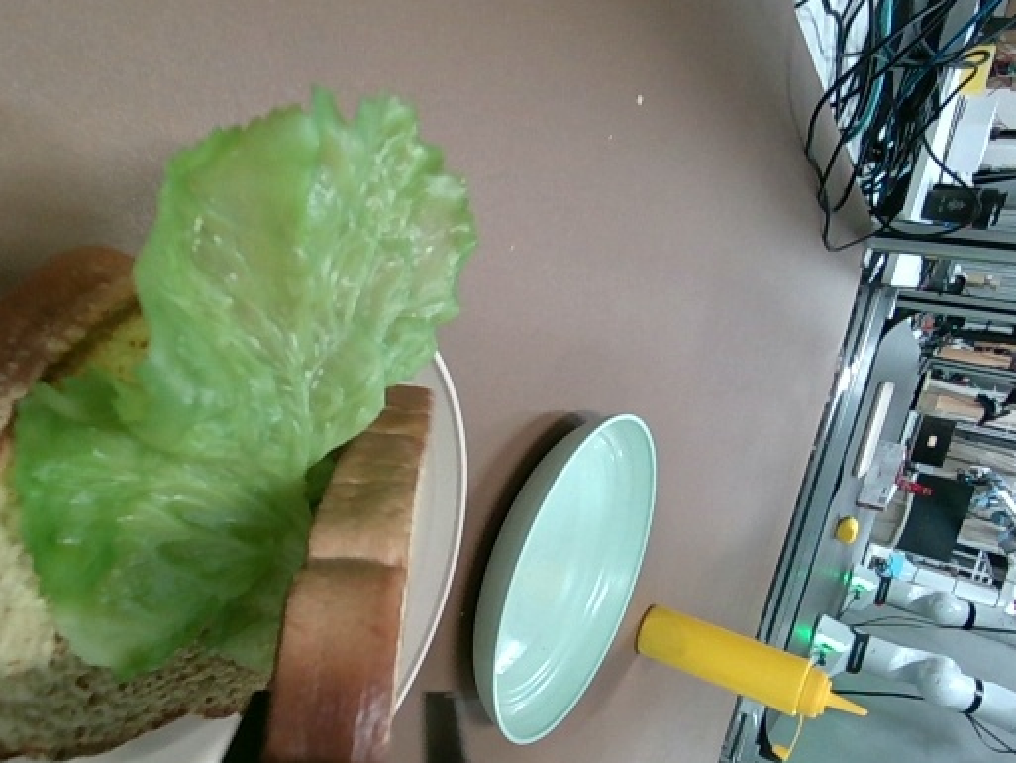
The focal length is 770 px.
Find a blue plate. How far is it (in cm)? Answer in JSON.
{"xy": [569, 545], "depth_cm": 47.7}
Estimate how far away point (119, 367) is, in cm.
14.3
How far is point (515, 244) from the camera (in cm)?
34.4
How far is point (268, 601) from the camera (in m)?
0.148
